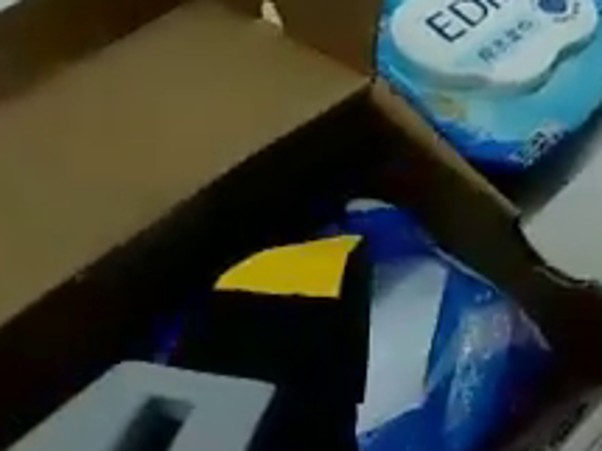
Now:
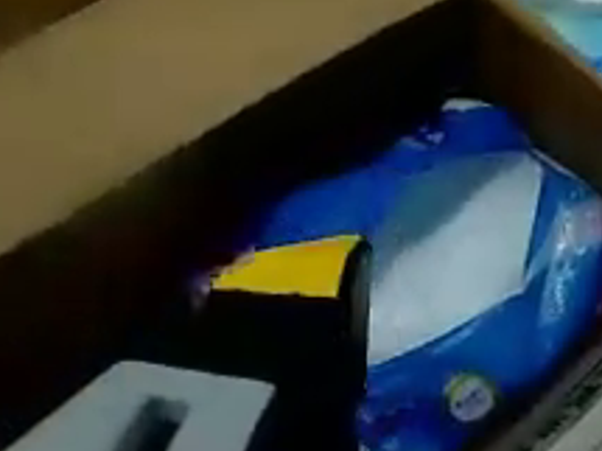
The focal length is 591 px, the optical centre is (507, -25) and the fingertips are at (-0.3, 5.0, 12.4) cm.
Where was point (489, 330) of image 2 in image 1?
[391, 438]
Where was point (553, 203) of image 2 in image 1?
[455, 310]
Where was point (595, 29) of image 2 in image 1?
[509, 109]
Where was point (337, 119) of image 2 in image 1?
[237, 229]
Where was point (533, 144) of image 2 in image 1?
[437, 244]
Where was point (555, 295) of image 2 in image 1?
[461, 401]
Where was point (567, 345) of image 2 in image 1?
[475, 448]
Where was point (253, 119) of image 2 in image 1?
[172, 224]
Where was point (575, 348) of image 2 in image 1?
[485, 450]
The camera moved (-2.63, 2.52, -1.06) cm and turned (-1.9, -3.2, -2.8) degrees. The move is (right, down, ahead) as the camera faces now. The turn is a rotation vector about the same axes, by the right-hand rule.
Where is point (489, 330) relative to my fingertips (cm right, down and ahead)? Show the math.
Match in image 1: (391, 438)
Lens distortion: too large to triangulate
Depth ≈ 14.3 cm
Right of the camera ≈ -0.5 cm
Down from the camera ≈ 9.8 cm
Offset = (right, down, depth) − fingertips = (-0.5, 9.8, 14.3) − (-0.3, 5.0, 12.4) = (-0.2, 4.8, 1.9) cm
If I closed now, would that point be between the fingertips? no
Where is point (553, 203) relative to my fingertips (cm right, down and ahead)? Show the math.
Match in image 1: (455, 310)
Lens distortion: too large to triangulate
Depth ≈ 18.2 cm
Right of the camera ≈ 1.5 cm
Down from the camera ≈ 7.4 cm
Offset = (right, down, depth) − fingertips = (1.5, 7.4, 18.2) − (-0.3, 5.0, 12.4) = (1.8, 2.4, 5.8) cm
If I closed now, would that point be between the fingertips? no
